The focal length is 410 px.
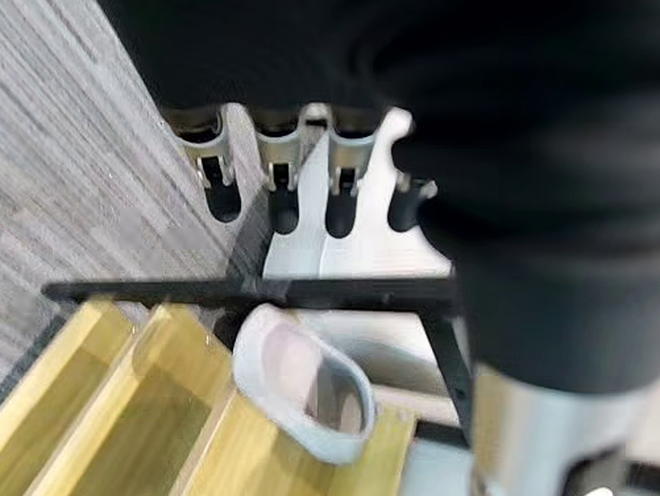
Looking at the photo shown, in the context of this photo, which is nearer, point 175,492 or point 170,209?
point 175,492

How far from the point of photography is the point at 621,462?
0.216 feet

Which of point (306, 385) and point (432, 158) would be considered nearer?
point (432, 158)

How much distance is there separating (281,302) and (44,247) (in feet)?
1.553

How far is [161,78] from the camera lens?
84mm

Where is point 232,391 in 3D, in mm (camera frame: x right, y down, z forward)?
(-92, 134, 370)

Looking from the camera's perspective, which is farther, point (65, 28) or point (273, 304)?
point (65, 28)

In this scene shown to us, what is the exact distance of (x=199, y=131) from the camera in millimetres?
122

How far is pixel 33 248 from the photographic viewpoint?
0.639 meters

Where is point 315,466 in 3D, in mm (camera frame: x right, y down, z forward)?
(-19, 271, 480)

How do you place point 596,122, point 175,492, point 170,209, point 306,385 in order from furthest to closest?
point 170,209
point 306,385
point 175,492
point 596,122

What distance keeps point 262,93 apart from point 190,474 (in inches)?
14.14

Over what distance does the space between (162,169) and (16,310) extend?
0.354 metres

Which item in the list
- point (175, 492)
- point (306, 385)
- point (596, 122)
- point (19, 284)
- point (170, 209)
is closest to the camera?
point (596, 122)

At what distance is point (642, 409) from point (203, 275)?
89.6 cm

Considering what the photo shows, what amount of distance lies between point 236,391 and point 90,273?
1.551 feet

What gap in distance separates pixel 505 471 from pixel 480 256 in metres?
0.043

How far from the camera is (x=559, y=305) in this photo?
5.6 cm

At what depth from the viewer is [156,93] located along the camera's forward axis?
92 millimetres

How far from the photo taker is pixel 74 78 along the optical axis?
0.701 meters

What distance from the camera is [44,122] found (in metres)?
0.661

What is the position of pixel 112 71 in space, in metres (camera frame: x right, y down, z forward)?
(-0.376, -0.300, 0.753)

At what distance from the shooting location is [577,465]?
0.209ft
